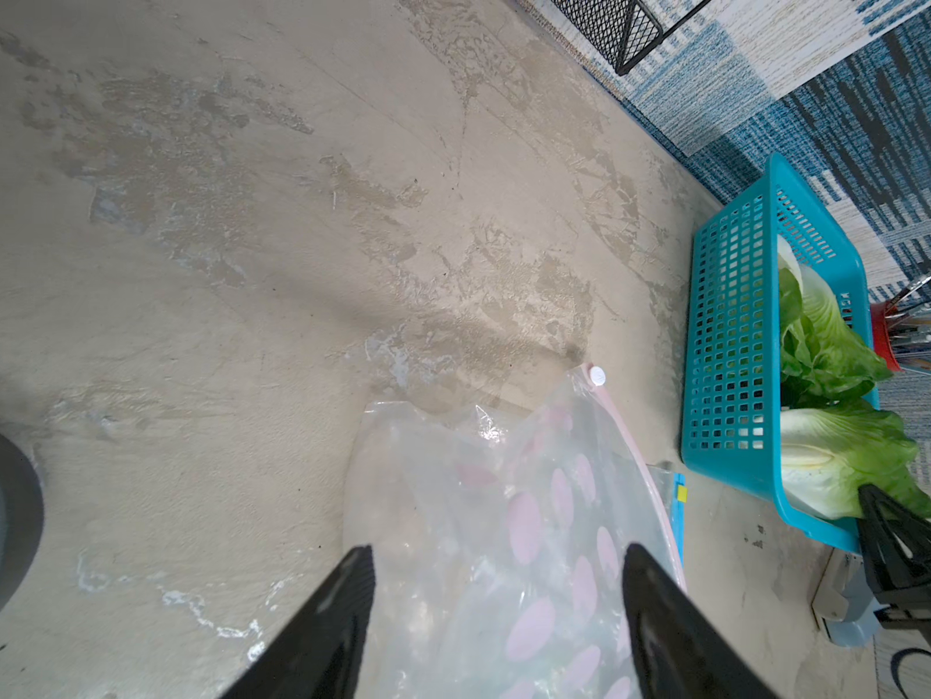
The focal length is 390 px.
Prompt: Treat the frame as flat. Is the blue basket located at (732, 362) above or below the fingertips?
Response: above

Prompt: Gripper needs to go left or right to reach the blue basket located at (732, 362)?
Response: right

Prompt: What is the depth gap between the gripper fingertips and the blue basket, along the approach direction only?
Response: 26.6 centimeters

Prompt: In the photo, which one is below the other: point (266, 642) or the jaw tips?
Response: point (266, 642)

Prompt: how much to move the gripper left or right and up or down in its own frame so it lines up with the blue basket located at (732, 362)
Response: right: 22.7 centimeters and down: 10.2 centimeters

